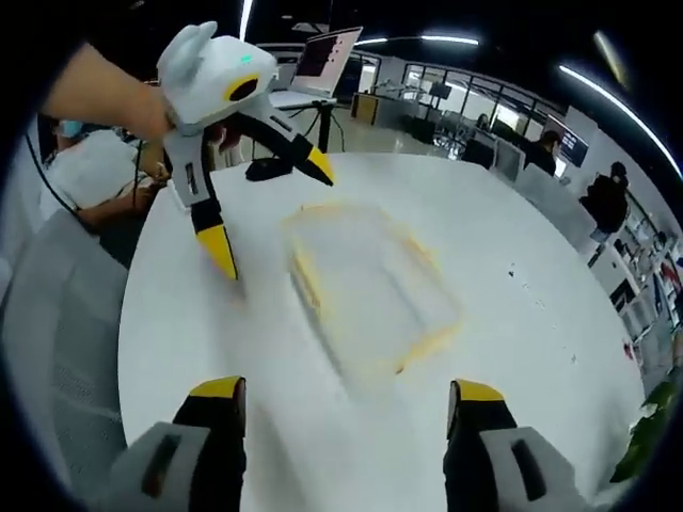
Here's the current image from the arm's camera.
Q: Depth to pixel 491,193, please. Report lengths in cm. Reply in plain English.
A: Looking through the camera, pixel 491,193 is about 57.1 cm away.
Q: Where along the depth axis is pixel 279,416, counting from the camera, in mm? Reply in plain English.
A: Pixel 279,416 sits 158 mm from the camera.
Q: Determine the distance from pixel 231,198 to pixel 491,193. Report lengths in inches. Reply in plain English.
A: The estimated distance from pixel 491,193 to pixel 231,198 is 28.3 in.
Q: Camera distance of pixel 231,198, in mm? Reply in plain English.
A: The camera is separated from pixel 231,198 by 356 mm.
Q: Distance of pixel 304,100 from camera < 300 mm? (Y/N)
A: N
